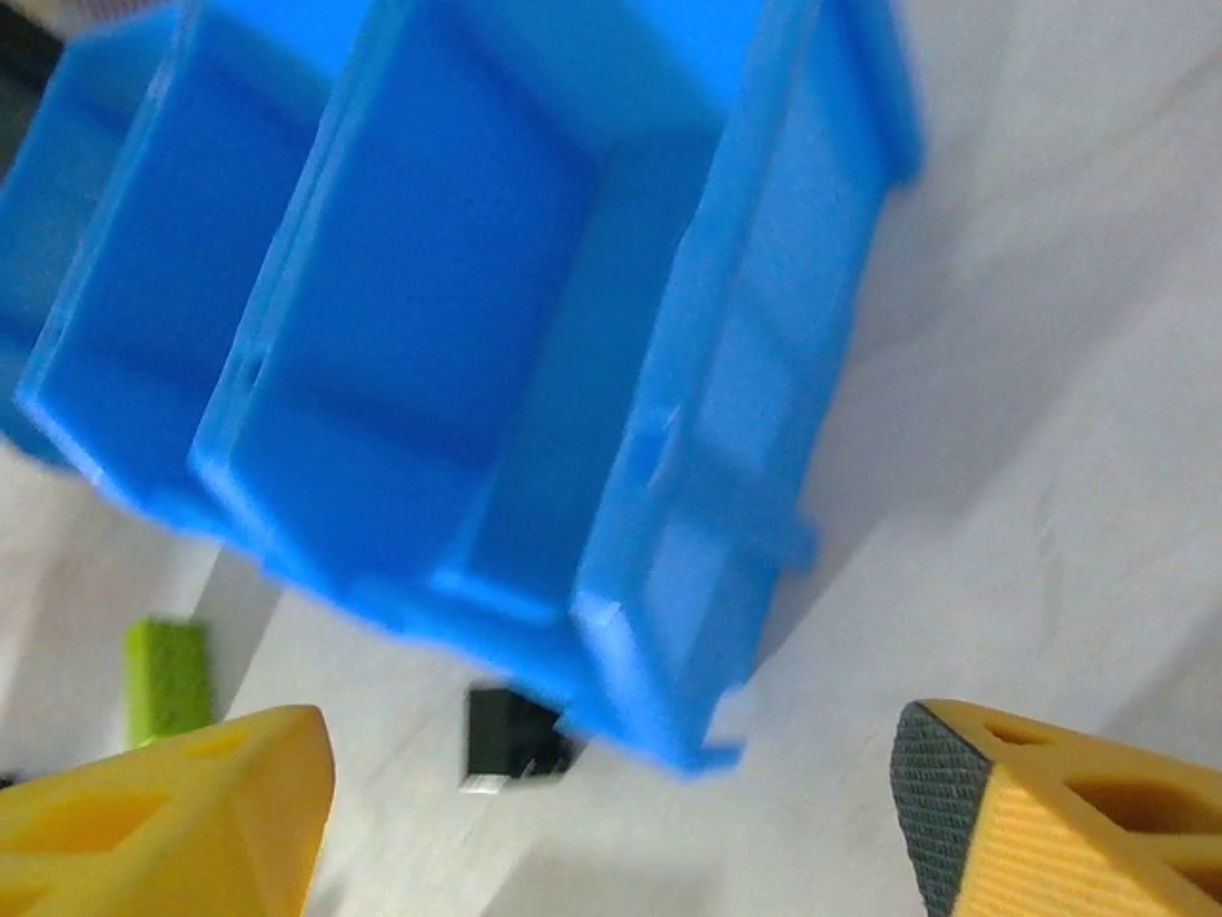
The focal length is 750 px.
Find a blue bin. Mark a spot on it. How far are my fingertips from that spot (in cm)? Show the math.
Where the fingertips would meet: pixel (614, 744), depth ≈ 9.3 cm
Blue bin: pixel (527, 381), depth ≈ 30.8 cm
Ahead = object depth - fingertip depth = 30.8 - 9.3 = 21.5 cm
Right of the fingertips ≈ -3.2 cm
Down from the fingertips ≈ -6.8 cm
Total distance = sqrt(ahead^2 + right^2 + down^2) = sqrt(21.5^2 + (-3.2)^2 + (-6.8)^2) = 22.8 cm
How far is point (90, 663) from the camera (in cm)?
44.0
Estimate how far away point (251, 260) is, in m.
0.35
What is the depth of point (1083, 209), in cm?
22.1
